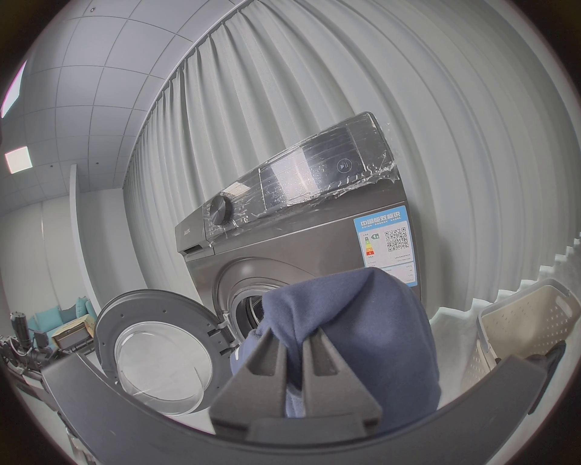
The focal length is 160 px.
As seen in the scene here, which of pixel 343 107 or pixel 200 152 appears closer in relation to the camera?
pixel 343 107

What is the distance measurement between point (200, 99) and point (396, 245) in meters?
1.551

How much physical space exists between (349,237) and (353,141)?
0.400 ft

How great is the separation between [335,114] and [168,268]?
2.362 meters

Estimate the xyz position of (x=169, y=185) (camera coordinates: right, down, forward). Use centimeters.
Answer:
(-119.7, -46.0, 127.8)

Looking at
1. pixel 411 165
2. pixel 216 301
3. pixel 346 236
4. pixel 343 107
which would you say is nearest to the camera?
pixel 346 236

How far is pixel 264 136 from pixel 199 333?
91.7 centimetres

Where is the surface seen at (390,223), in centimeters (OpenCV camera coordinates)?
(12.0, -1.0, 17.2)

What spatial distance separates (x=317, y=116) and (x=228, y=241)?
29.33 inches

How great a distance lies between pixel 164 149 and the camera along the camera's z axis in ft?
4.167

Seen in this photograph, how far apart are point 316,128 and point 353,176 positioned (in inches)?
27.37

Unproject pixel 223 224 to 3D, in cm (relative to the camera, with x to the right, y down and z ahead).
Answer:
(-13.0, -1.5, 28.7)

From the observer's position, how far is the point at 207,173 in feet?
3.321

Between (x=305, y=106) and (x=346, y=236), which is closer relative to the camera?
(x=346, y=236)

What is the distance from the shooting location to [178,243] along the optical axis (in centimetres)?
42.7

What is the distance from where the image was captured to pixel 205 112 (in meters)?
0.920

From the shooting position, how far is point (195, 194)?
1099 millimetres

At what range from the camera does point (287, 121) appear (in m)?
0.721

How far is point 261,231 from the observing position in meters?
0.261

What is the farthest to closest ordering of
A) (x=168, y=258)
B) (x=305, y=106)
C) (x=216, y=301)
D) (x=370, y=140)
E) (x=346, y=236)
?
(x=168, y=258) > (x=305, y=106) > (x=216, y=301) > (x=346, y=236) > (x=370, y=140)

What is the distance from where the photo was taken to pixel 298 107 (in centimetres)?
67.9

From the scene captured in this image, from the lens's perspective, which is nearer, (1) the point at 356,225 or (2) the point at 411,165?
(1) the point at 356,225

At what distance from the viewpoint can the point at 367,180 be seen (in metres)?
0.165
